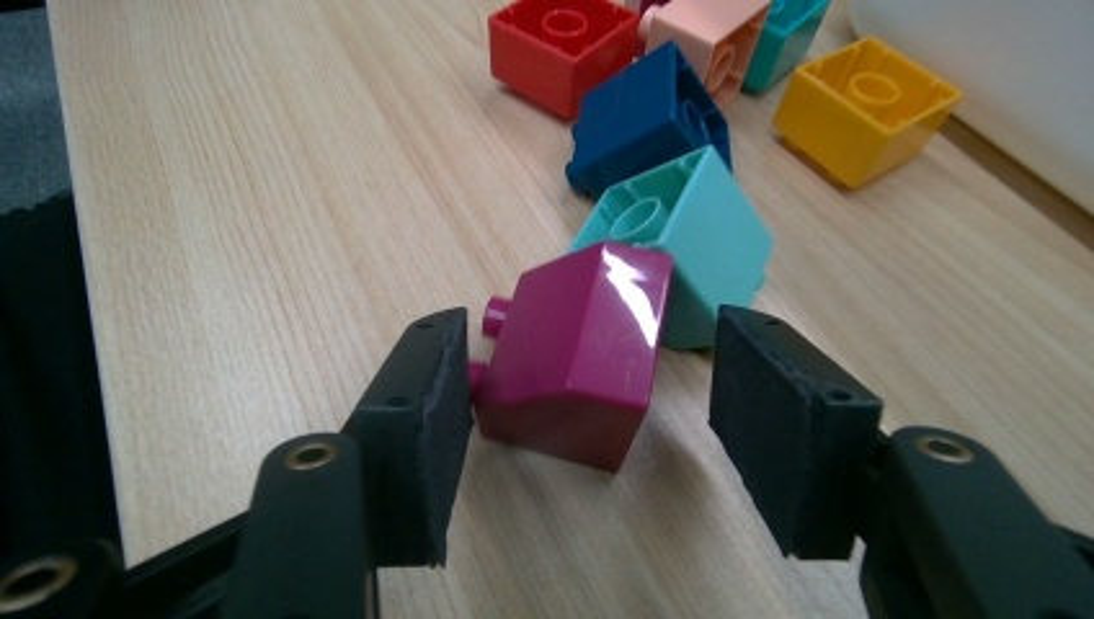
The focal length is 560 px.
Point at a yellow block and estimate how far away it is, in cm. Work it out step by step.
Location: (863, 109)
Edges: (807, 64), (917, 150)
Size in the image = sqrt((917 - 807)**2 + (150 - 64)**2) = 140 px
Physical size ~ 3.8 cm
Depth = focal length * physical size / size in the image = 560 * 3.8 / 140 = 15.2 cm
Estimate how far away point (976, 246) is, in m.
0.148
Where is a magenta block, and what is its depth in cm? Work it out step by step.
Location: (563, 390)
Edges: (493, 336), (653, 364)
Size in the image = sqrt((653 - 493)**2 + (364 - 336)**2) = 162 px
Physical size ~ 2.7 cm
Depth = focal length * physical size / size in the image = 560 * 2.7 / 162 = 9.3 cm
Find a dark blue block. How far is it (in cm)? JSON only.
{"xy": [651, 119], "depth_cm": 12.9}
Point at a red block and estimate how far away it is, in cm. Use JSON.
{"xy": [563, 42], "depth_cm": 15.7}
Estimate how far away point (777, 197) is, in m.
0.155
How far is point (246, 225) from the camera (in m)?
0.142
